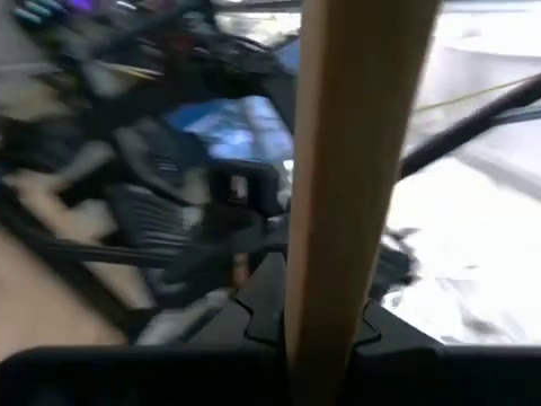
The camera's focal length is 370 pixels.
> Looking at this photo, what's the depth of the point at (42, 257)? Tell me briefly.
Looking through the camera, the point at (42, 257) is about 56 cm away.
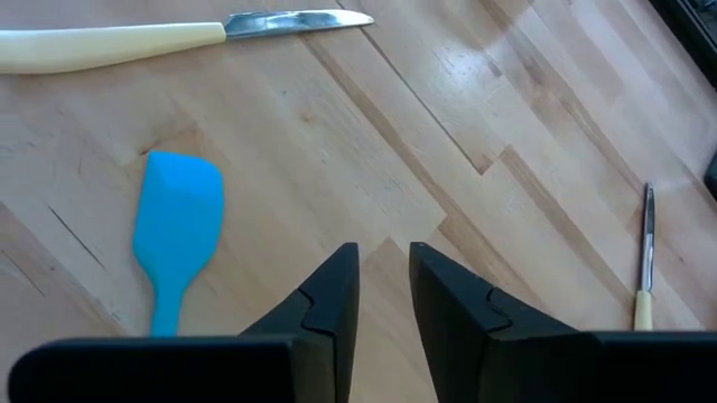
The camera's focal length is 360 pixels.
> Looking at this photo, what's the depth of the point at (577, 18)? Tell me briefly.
Looking through the camera, the point at (577, 18) is about 36 cm away.
